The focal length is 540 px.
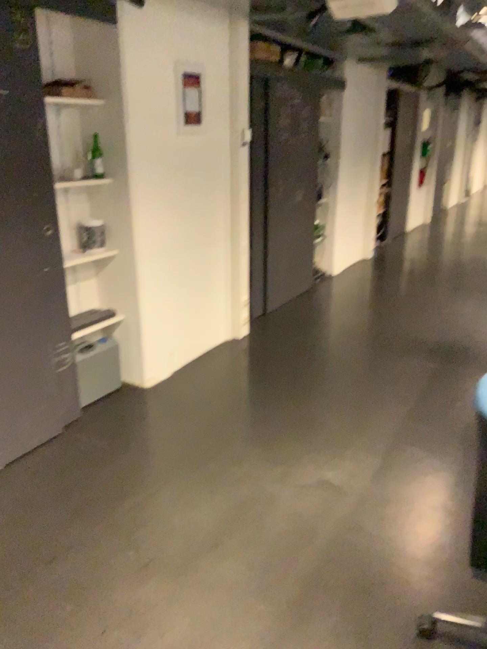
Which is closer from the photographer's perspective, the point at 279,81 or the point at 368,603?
the point at 368,603

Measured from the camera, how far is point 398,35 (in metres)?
3.23

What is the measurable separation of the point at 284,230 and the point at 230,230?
38.7 inches

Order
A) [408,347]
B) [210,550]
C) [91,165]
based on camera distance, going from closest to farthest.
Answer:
[210,550] → [91,165] → [408,347]

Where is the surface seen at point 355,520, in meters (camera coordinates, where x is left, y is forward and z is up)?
(-0.47, 2.25, -0.84)

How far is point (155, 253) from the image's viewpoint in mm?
3248

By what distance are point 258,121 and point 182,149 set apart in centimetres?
106

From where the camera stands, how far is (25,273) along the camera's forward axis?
8.30ft

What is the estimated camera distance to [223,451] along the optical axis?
2.73 meters

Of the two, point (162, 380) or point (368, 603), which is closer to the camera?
point (368, 603)

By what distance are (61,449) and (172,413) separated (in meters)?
0.63

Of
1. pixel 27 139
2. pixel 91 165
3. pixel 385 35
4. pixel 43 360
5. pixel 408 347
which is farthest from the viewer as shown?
pixel 408 347

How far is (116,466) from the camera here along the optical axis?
260cm

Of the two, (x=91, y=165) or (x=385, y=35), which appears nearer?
(x=91, y=165)

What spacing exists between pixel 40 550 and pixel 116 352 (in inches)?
57.5

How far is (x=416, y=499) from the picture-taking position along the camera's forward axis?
2.36 metres

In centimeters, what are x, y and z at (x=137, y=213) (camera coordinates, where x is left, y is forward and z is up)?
(59, 304, 59)

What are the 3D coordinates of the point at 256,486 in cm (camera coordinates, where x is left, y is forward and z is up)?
(-6, 244, -76)

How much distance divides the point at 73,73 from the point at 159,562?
2449 mm

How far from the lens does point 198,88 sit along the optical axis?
337cm

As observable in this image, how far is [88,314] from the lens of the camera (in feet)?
10.5

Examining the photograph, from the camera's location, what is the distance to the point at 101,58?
2.88 meters

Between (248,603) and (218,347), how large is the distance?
94.9 inches
